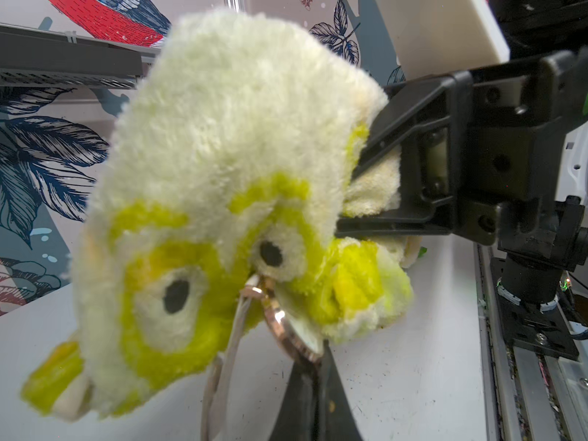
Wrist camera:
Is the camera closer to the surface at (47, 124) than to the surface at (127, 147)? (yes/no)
no
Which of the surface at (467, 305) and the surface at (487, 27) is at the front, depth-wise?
surface at (487, 27)
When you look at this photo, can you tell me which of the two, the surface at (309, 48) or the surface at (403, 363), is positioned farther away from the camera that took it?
surface at (403, 363)
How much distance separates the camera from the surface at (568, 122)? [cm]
8.2
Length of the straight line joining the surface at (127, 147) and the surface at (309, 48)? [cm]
4.9
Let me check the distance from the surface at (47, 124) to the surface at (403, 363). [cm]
72.7
